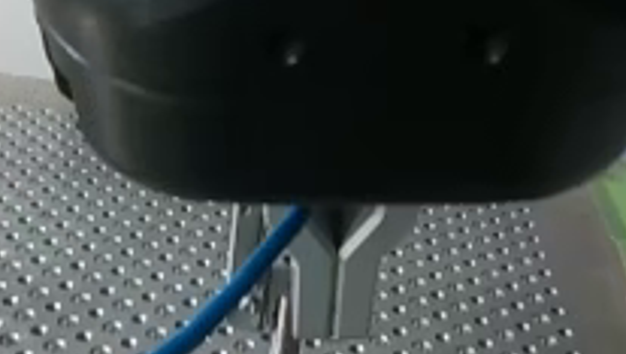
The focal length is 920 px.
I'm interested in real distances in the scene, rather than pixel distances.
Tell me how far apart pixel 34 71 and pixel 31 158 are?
2.155ft

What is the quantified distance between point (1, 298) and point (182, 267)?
0.091 m

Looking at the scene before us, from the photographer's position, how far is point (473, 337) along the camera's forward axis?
1.416ft

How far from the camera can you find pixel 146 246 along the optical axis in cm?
47.8

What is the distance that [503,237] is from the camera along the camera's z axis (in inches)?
21.11

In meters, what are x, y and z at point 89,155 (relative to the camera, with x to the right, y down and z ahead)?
(-0.140, -0.013, 0.574)

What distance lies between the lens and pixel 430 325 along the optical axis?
43.7 cm

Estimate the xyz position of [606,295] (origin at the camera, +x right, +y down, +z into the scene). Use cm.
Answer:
(15.3, 6.2, 48.6)

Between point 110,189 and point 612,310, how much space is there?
11.19 inches

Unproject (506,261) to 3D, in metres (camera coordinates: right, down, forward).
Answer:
(0.106, 0.047, 0.507)

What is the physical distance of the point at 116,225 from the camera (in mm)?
495

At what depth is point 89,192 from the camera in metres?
0.525

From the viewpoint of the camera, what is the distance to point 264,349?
0.400 meters

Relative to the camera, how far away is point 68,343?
386 mm

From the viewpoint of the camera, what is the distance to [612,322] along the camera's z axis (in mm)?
460
